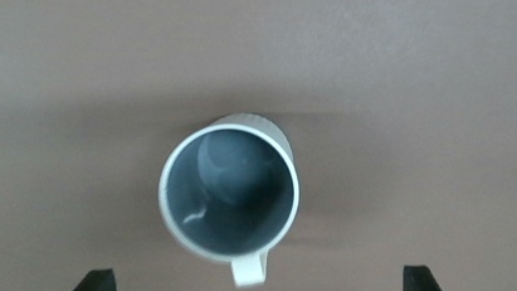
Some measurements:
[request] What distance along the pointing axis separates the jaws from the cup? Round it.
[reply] 21cm more.
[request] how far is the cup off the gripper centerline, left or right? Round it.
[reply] 4cm left, more or less.
